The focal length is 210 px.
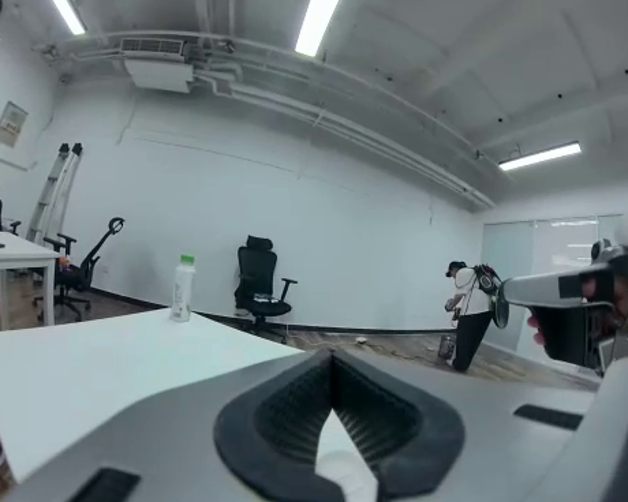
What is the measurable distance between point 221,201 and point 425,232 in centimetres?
330.6

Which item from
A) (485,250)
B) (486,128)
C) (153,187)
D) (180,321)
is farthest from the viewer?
(485,250)

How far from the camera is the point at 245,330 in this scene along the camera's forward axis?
90.91 inches

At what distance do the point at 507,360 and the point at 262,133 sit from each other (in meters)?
5.076

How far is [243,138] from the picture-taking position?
255.0 centimetres

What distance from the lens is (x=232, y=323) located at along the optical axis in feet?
8.292

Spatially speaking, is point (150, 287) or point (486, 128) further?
point (486, 128)

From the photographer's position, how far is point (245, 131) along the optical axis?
254.9 cm

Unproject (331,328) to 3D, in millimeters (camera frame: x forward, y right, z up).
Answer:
(2921, 242, -1142)

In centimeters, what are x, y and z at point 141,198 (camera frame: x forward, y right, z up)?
(219.9, -220.9, 66.8)

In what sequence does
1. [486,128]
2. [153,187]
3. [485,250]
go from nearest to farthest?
[153,187] < [486,128] < [485,250]

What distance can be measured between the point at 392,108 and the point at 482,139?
76.44 inches

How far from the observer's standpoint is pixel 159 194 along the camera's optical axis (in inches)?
89.26

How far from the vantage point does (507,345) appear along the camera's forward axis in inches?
102.95

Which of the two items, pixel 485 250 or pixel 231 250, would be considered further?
pixel 485 250

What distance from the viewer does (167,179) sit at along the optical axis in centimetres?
229.2

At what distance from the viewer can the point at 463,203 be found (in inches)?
147.47

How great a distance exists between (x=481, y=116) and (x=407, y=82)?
1.420 metres

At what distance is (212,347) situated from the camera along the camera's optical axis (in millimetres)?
471

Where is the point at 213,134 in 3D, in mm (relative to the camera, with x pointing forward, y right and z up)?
(2434, -1360, 1557)

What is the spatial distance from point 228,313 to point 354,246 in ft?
6.486

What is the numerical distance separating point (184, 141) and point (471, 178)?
5.201 meters
